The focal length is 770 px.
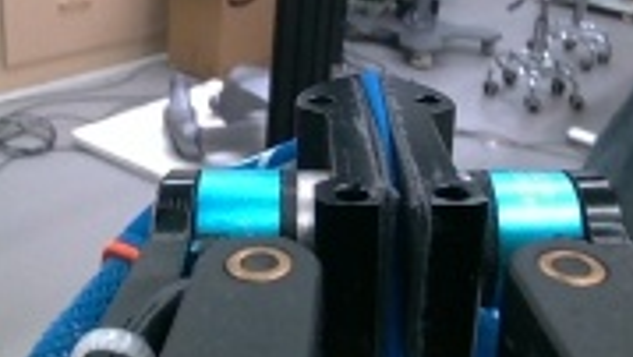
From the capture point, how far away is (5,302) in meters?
1.667

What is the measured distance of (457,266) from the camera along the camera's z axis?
84 mm

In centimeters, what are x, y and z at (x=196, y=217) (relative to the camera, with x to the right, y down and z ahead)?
(-1.4, 0.4, 8.7)

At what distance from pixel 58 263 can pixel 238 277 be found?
1851mm

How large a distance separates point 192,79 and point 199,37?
168 millimetres

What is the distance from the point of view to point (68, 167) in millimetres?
2244

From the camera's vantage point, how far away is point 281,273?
71 mm

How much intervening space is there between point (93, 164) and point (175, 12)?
0.947 m

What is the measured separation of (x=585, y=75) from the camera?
351.8 cm

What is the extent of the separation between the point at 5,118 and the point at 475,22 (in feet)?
7.780

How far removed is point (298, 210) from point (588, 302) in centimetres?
3.3

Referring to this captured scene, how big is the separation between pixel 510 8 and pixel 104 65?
225.0cm

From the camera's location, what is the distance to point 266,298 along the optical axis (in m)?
0.067

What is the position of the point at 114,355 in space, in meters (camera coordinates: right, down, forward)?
(-0.017, 0.014, 0.064)

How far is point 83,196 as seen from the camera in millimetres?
2099

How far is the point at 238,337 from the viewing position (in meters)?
0.062

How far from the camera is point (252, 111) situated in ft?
7.286

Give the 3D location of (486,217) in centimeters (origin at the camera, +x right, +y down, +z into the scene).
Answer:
(1.8, 0.4, 8.4)
